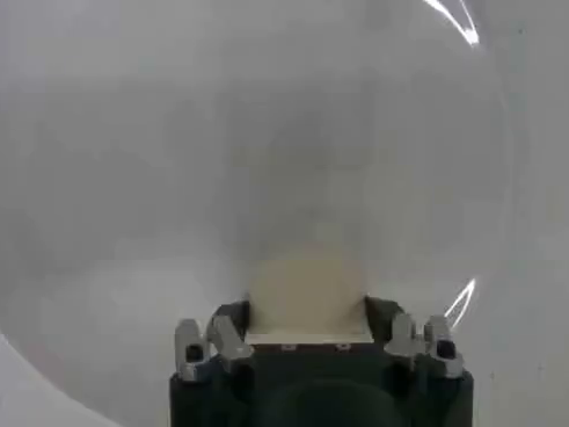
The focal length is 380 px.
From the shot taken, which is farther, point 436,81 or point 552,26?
point 552,26

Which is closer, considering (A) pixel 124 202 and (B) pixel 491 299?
(A) pixel 124 202

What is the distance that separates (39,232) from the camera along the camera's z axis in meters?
0.19

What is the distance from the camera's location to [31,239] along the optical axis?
19.3 cm

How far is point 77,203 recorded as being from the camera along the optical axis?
202 mm

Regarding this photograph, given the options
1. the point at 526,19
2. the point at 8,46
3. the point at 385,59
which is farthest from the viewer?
the point at 526,19

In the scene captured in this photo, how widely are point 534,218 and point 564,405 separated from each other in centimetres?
15.0

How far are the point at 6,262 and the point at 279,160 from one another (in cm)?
15.1

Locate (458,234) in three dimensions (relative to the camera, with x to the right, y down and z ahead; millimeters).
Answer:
(114, 14, 245)

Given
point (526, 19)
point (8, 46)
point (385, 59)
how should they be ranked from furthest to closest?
point (526, 19), point (385, 59), point (8, 46)

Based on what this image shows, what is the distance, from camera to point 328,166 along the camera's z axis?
232 mm

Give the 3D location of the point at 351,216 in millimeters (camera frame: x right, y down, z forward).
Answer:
(42, 2, 236)

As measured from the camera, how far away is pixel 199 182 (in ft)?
0.71

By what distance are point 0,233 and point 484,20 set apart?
0.32m

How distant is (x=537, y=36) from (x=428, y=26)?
99 mm

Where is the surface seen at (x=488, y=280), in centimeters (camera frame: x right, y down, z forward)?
(14.1, 4.6, 25.7)

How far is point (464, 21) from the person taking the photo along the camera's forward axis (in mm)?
231

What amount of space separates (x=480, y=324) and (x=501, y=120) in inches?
5.50

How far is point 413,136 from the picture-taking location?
0.782ft

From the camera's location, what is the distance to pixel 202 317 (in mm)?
219

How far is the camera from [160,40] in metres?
0.20

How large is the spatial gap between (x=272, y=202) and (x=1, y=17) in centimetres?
15.9

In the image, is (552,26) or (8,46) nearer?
(8,46)
